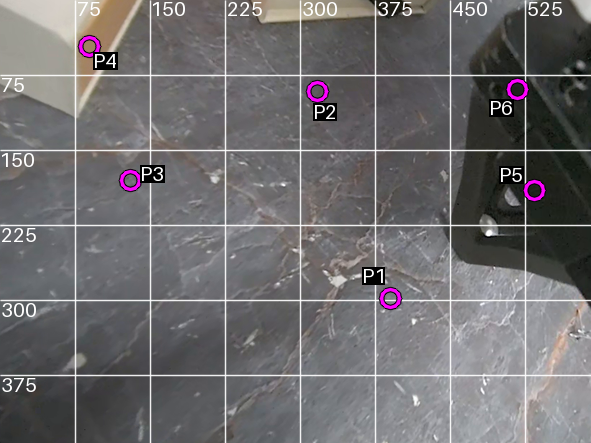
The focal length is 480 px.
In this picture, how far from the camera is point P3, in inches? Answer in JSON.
{"result_in": 6.0}
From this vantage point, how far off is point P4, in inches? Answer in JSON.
{"result_in": 5.2}
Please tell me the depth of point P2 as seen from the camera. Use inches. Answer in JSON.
{"result_in": 7.2}
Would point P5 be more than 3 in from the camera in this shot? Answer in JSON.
{"result": true}
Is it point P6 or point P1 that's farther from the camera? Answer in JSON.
{"result": "point P1"}
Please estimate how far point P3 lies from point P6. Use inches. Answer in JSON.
{"result_in": 4.3}
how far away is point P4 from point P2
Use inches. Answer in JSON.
{"result_in": 2.9}
